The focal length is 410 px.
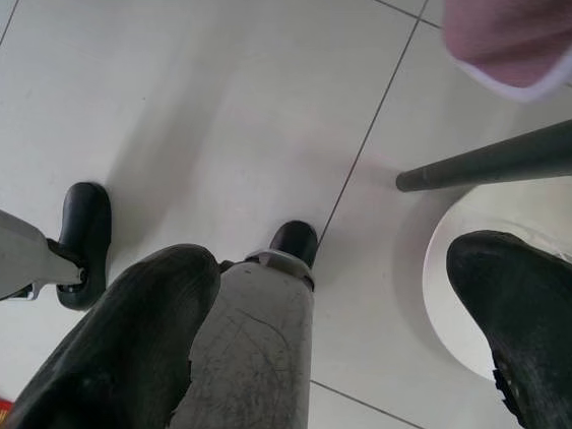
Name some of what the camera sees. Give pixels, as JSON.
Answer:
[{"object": "pink slipper", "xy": [523, 26]}]

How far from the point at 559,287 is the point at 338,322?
585 millimetres

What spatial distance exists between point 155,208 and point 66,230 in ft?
0.419

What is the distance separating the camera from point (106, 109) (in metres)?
0.633

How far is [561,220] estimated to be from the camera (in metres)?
0.554

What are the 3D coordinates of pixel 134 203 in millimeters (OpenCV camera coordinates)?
(-228, -16, 629)

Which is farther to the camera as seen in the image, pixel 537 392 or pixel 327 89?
pixel 327 89

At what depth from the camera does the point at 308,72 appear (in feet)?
2.029

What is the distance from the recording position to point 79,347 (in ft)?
0.201

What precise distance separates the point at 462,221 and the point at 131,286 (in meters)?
0.572

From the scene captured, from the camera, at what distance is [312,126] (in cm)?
61.6

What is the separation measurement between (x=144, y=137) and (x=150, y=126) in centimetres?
1.9

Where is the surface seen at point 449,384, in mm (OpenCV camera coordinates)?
(251, 261, 623)

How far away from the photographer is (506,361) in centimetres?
7.8

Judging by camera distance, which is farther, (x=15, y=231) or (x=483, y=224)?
(x=483, y=224)

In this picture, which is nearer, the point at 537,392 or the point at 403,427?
the point at 537,392

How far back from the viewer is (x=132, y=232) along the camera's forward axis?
0.628 m

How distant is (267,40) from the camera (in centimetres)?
62.1
